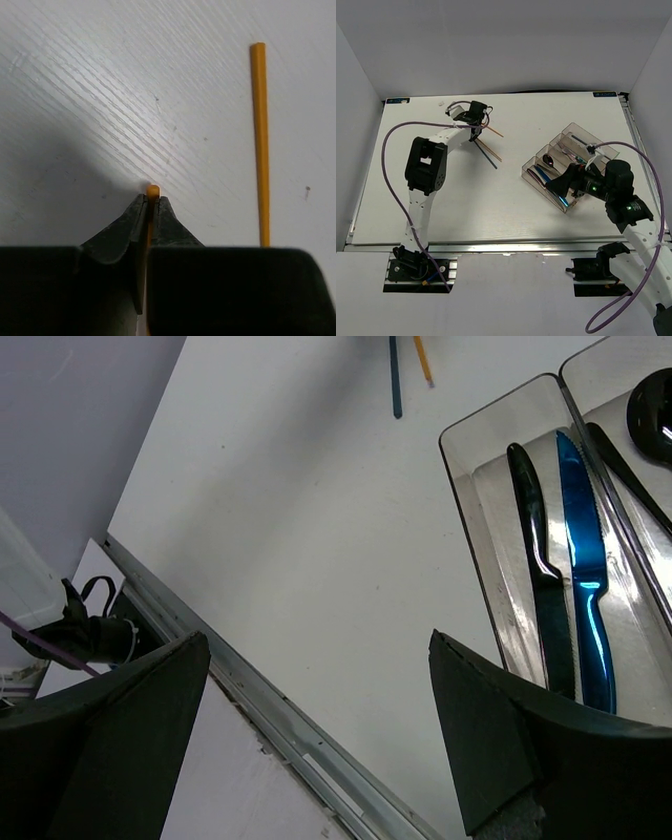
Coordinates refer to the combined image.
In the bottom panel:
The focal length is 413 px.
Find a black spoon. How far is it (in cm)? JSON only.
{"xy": [651, 406], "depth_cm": 24.7}
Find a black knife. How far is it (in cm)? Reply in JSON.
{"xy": [541, 577], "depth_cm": 27.7}
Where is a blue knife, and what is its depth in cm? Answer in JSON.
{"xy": [587, 568], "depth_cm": 26.1}
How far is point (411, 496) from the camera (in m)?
0.358
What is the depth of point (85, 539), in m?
0.766
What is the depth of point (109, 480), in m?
0.751
